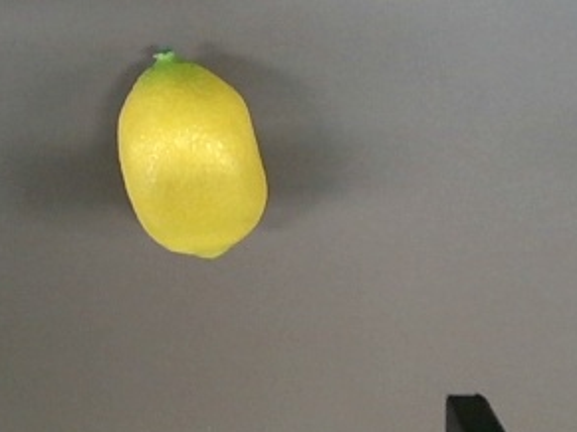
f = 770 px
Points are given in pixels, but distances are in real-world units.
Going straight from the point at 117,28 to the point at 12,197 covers 0.101 m.
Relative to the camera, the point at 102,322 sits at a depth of 0.404 m.
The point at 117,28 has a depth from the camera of 0.341 m.
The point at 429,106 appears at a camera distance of 0.359 m.
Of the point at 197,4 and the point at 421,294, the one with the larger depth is the point at 421,294.
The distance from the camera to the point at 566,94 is 0.358 m.
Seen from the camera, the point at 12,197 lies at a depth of 0.374 m.
